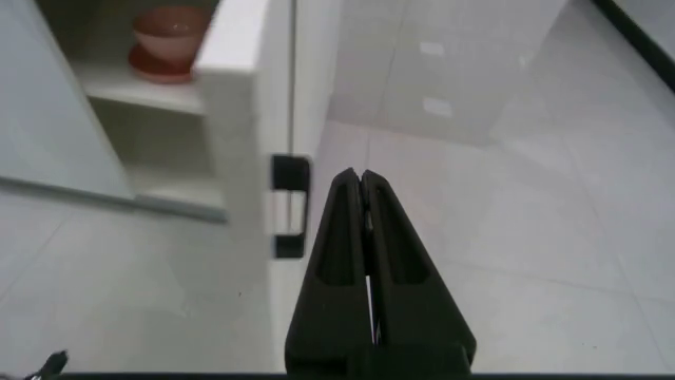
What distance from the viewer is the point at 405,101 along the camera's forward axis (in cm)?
115.1

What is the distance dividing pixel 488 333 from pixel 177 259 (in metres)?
0.773

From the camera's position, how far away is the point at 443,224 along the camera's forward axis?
1002 millimetres

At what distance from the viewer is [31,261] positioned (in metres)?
0.821

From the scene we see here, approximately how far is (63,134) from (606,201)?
4.899 feet

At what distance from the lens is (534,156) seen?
1.209 metres

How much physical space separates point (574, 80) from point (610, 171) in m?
0.543

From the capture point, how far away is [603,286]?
3.039 feet

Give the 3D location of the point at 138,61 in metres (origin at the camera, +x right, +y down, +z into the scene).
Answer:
(-0.383, -0.252, 0.660)

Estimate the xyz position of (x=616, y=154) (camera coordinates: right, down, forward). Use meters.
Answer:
(1.016, -0.139, 1.257)

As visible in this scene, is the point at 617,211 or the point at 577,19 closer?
the point at 617,211

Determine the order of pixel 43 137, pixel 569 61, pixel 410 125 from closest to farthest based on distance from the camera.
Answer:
pixel 43 137 → pixel 410 125 → pixel 569 61

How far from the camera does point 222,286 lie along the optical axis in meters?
0.823

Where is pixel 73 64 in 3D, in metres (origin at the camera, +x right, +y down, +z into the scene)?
(-0.502, -0.243, 0.650)

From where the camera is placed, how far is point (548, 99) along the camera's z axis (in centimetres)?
141.9

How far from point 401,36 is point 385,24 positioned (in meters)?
0.057

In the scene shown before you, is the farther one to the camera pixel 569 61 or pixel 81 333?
pixel 569 61

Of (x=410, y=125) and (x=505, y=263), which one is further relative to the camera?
(x=410, y=125)

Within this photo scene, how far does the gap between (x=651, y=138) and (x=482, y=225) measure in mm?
897

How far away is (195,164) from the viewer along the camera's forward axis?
890mm

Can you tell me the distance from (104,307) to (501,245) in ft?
3.316

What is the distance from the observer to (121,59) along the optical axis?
0.680 metres

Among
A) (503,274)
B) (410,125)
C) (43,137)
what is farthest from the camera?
(410,125)
